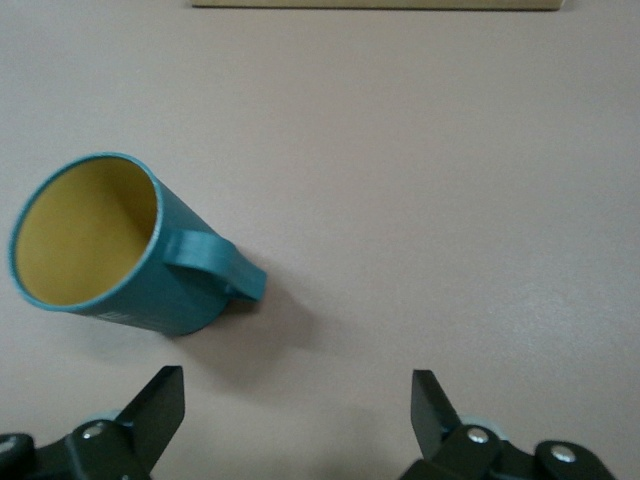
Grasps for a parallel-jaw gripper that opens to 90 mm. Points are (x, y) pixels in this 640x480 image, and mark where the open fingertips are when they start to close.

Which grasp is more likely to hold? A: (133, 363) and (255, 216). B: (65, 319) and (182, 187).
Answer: B

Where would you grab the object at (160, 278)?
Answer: [[67, 322], [192, 195]]

